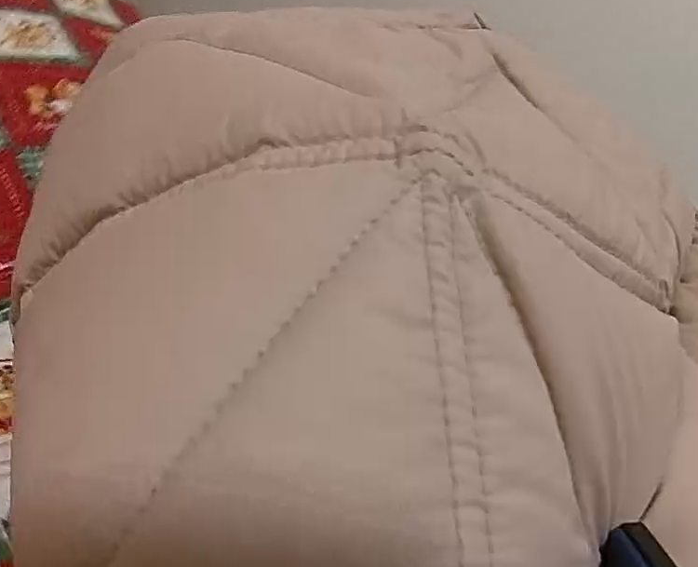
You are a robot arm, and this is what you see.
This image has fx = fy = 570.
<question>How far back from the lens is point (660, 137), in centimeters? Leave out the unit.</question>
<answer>89.9</answer>
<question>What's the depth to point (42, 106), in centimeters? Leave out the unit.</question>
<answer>27.7</answer>
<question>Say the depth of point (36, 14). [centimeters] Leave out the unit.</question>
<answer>32.8</answer>
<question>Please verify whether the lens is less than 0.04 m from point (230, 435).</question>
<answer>No</answer>
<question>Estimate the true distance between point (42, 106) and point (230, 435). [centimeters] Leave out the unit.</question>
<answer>28.8</answer>
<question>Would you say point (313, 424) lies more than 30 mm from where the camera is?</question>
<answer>Yes</answer>
